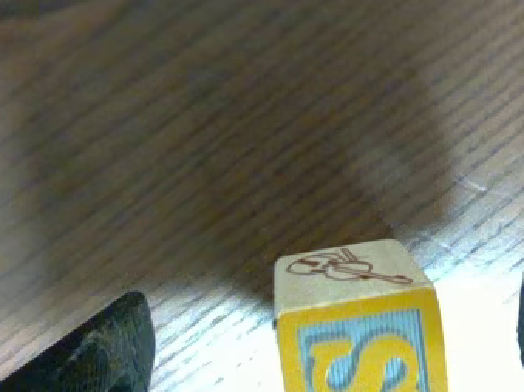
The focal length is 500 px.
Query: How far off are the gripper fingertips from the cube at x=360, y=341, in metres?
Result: ~0.012 metres
